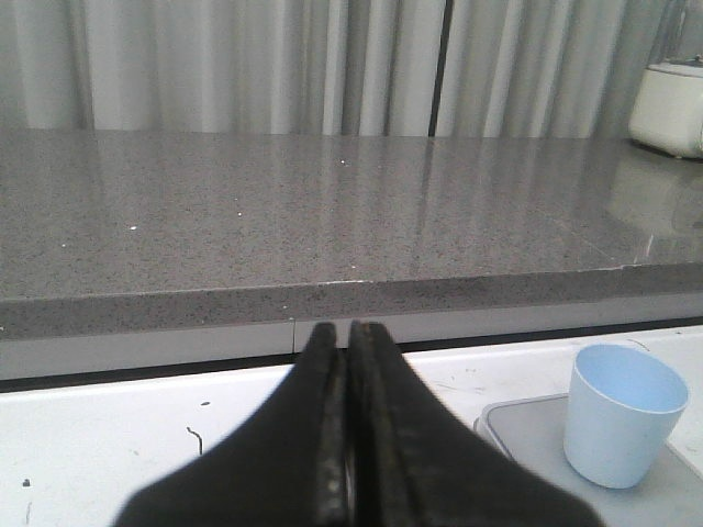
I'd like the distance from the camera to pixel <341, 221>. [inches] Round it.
27 in
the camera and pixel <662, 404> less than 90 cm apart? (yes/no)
yes
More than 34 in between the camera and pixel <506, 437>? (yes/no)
no
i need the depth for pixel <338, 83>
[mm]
1127 mm
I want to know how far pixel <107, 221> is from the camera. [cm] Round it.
64 cm
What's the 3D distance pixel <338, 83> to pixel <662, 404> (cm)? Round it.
90 cm
